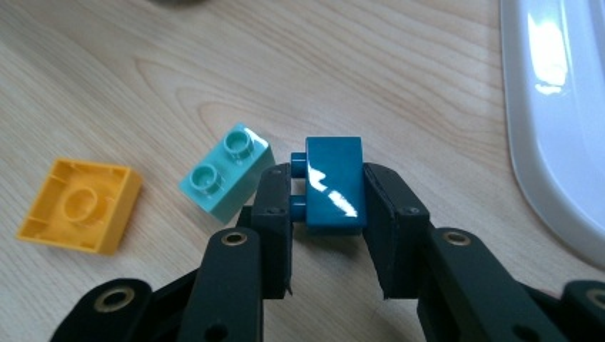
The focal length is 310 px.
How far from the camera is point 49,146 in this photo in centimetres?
13.7

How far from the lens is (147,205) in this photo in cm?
12.2

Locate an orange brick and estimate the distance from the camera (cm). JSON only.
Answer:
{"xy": [79, 205], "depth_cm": 11.5}

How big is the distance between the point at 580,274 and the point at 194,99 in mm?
162

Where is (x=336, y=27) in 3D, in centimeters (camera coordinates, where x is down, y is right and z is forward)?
(-7.1, 1.7, 15.4)

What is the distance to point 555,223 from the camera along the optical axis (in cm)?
10.7

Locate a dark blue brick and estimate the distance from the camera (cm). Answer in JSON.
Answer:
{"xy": [331, 187], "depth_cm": 9.0}

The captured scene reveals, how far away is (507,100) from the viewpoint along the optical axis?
5.10 inches

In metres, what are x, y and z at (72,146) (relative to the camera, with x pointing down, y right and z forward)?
(-0.011, -0.101, 0.136)

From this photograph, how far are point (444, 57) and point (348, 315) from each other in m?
0.119

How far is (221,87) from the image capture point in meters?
0.143

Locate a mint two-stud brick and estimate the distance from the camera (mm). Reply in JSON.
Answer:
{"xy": [224, 171], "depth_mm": 105}

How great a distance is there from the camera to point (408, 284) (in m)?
0.075

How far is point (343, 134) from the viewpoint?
0.425 feet

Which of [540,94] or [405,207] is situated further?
[540,94]

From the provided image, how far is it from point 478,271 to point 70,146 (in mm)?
159

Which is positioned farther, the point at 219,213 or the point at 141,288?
the point at 219,213

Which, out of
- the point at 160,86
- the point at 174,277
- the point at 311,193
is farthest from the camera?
the point at 160,86

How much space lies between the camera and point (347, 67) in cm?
14.3

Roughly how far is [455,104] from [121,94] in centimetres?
15.1
